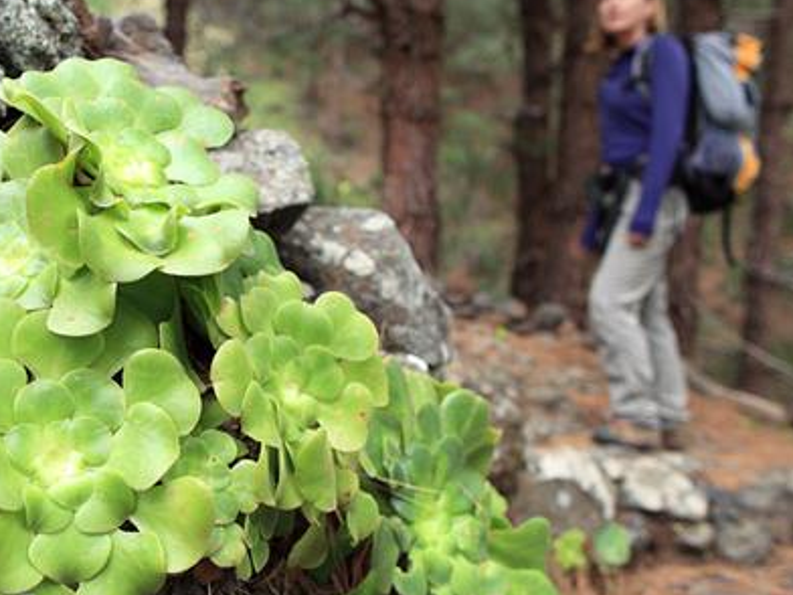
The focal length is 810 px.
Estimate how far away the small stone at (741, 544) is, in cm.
351.2
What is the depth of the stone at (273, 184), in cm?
223.2
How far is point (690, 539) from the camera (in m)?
3.496
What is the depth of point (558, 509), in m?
3.361
